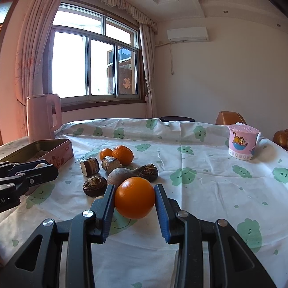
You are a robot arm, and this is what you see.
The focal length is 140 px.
The z-distance from the camera to the orange at (135, 200) is 9.8 cm.
In the depth comparison of the spot at pixel (135, 100) and the spot at pixel (191, 144), the closer one is the spot at pixel (191, 144).
In terms of distance to the camera, between the spot at pixel (107, 60) and the spot at pixel (190, 125) the larger belongs to the spot at pixel (107, 60).
Relative to the spot at pixel (133, 159), the spot at pixel (159, 79) is further back by 217.8 cm.
The estimated depth of the spot at pixel (89, 107) from the camera is 148.1 cm.
As the crow flies, the orange at (135, 200) to the spot at pixel (191, 144) is 35.7 cm.
Measured point to point, the spot at pixel (133, 159) and the spot at pixel (135, 100) are 205.3 cm apart.
The distance of the spot at pixel (159, 79) from the spot at pixel (89, 107) is about 165.1 cm.
